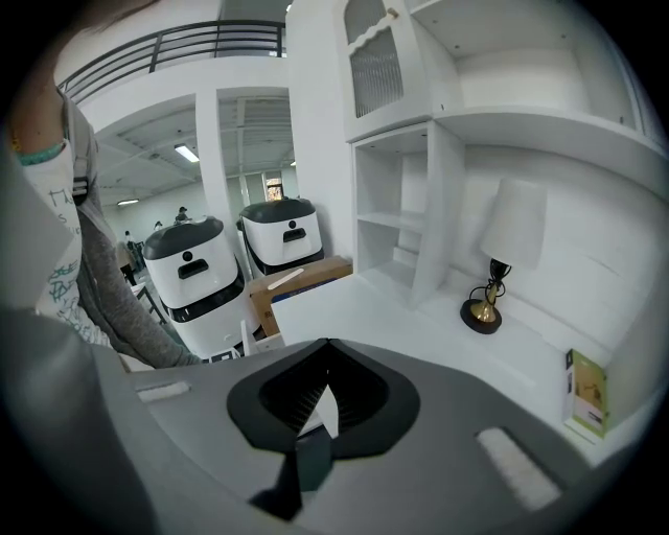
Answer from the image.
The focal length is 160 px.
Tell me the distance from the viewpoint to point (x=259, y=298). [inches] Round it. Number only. 30
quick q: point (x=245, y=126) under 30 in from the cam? No
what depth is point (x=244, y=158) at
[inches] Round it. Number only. 147
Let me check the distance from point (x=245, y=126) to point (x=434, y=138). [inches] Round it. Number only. 129
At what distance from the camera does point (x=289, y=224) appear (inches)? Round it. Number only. 40
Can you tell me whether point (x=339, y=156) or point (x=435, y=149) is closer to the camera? point (x=435, y=149)
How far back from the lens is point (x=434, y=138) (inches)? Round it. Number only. 10
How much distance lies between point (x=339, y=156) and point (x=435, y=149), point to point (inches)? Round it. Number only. 31
